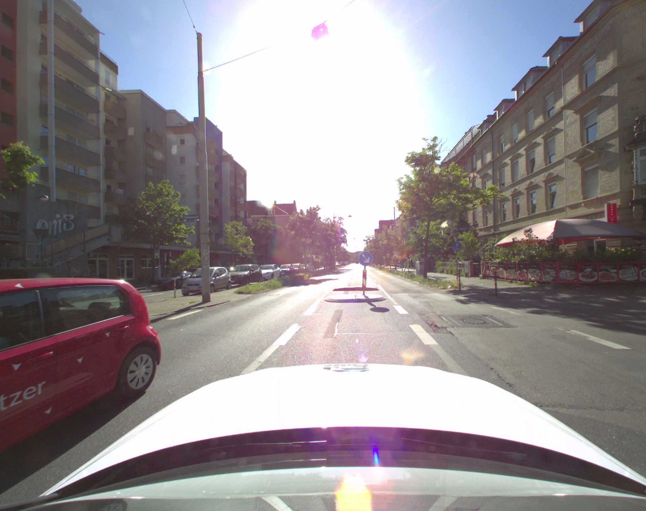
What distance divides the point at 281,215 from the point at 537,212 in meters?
54.8

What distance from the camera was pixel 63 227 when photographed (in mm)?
19420

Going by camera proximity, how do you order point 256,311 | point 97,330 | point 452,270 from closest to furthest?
point 97,330 < point 256,311 < point 452,270

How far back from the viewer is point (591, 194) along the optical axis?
17.0 meters

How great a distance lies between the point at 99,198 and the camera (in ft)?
101

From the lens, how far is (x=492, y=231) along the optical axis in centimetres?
2992

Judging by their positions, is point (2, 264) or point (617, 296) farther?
point (2, 264)

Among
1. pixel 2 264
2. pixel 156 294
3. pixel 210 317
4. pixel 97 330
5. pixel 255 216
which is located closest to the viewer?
pixel 97 330

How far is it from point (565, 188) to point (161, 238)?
36.2 metres

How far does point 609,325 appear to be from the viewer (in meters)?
5.65

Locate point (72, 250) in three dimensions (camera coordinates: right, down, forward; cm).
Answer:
(-1545, -27, 1837)

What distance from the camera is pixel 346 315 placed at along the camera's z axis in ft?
25.9

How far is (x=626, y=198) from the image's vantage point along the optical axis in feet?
48.2

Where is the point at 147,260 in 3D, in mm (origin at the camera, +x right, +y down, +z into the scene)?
(-19726, 598, 32821)

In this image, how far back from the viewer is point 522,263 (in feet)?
49.9

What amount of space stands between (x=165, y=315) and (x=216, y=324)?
363cm

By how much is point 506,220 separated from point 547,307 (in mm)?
23341

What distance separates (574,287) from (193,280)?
1980 centimetres

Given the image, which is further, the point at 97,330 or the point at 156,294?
the point at 156,294

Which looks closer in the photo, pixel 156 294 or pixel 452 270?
pixel 156 294

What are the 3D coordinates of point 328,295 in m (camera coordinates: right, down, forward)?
(0.28, 1.86, 13.05)

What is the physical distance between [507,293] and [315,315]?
29.3ft

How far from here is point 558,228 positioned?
14.2 meters
